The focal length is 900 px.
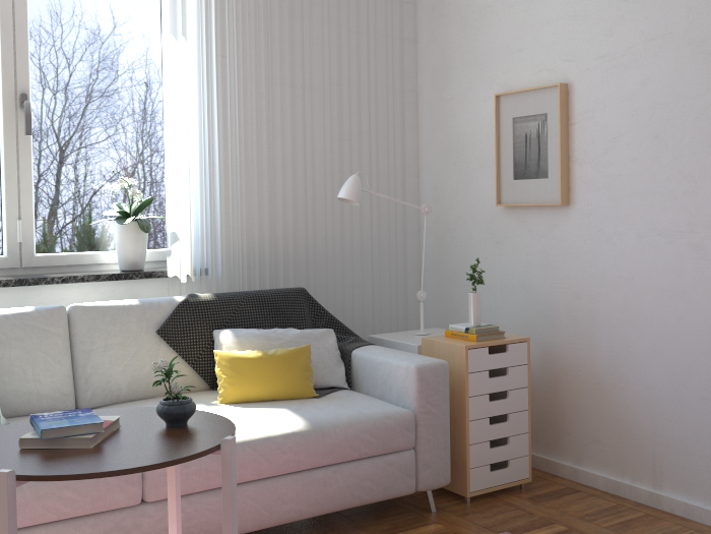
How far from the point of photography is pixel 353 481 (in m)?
3.29

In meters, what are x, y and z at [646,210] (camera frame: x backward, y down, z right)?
(-3.49, -0.22, 1.15)

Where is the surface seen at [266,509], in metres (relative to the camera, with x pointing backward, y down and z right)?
(-3.11, 0.82, -0.30)

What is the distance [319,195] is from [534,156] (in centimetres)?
107

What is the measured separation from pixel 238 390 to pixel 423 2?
7.73 ft

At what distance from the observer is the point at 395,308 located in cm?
464

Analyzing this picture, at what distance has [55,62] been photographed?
4.03 metres

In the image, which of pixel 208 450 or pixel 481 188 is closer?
pixel 208 450

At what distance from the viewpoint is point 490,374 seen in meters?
3.97

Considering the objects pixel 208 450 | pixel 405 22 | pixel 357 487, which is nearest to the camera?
pixel 208 450

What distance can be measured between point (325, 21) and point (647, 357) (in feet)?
7.18

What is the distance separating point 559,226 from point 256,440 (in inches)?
65.3

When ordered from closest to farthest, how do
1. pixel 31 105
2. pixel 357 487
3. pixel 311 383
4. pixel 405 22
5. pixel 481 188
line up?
pixel 357 487, pixel 311 383, pixel 31 105, pixel 481 188, pixel 405 22

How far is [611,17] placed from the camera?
3583 millimetres

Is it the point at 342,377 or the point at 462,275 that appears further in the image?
the point at 462,275

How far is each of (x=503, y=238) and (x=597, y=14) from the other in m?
1.12

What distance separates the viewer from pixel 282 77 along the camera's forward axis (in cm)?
424

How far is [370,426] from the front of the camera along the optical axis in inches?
131

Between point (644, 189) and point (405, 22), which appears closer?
point (644, 189)

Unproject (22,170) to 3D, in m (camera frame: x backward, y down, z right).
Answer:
(-3.95, -0.42, -1.43)

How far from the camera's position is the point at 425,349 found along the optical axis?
3821mm

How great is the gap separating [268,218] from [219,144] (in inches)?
15.9

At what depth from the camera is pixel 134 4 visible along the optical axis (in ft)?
13.8
